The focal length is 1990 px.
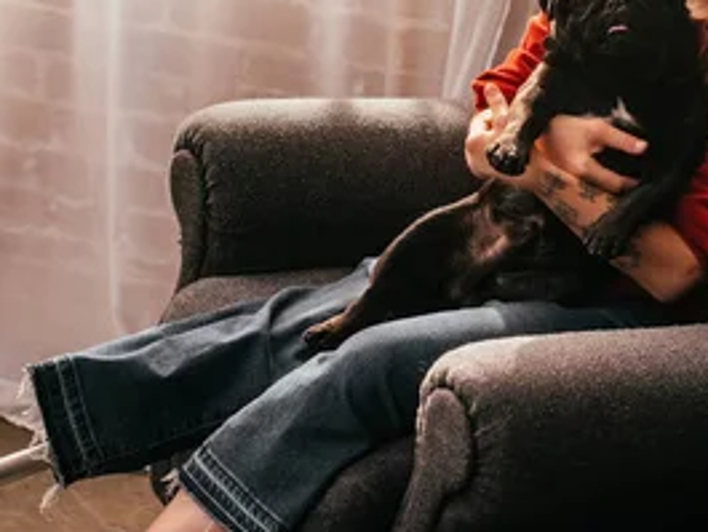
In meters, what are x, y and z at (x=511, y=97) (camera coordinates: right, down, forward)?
(0.18, -0.20, 2.32)

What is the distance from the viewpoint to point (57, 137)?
3051 millimetres

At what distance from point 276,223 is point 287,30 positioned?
602mm

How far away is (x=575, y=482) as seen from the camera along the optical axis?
1.80m

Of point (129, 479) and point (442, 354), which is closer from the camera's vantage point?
point (442, 354)

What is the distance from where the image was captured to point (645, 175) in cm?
206

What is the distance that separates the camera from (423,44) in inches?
112

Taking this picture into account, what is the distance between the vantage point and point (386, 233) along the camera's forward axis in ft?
7.94

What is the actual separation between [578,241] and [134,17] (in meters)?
1.04

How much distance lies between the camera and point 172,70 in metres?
2.96

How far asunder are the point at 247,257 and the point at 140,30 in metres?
0.67

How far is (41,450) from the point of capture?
7.24 ft

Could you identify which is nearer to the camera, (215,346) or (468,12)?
(215,346)

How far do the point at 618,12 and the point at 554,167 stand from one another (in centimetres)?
18

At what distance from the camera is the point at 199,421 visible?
7.10 ft

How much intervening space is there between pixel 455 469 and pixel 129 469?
0.50 meters

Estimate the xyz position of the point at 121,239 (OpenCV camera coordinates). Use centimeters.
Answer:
(-35, -4, 302)

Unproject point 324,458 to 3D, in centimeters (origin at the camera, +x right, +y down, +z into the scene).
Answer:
(-3, 19, 197)

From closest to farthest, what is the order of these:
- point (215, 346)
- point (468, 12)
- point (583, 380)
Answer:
1. point (583, 380)
2. point (215, 346)
3. point (468, 12)

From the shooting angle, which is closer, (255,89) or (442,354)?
(442,354)

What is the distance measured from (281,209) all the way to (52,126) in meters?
0.79

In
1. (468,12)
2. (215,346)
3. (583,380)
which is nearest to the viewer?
(583,380)

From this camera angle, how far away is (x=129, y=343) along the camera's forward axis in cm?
218
